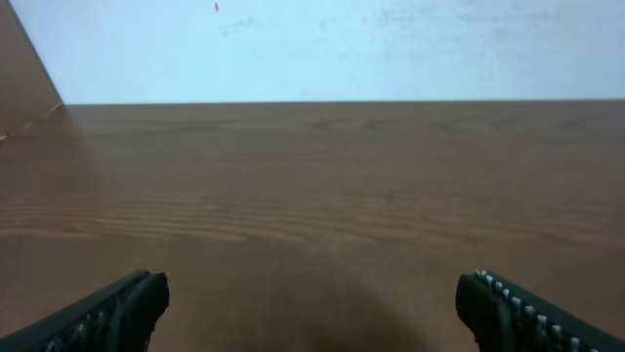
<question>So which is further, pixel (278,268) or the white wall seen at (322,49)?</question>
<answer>My answer is the white wall seen at (322,49).</answer>
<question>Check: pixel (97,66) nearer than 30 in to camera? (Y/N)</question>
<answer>Y.</answer>
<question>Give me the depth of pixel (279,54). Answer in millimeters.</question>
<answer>The depth is 565 mm.</answer>
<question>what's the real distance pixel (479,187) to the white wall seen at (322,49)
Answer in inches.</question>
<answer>Around 13.6 in, point to point.</answer>
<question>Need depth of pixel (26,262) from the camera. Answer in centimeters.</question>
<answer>Maybe 31.0 cm.</answer>
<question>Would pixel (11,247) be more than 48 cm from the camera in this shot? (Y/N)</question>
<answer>N.</answer>
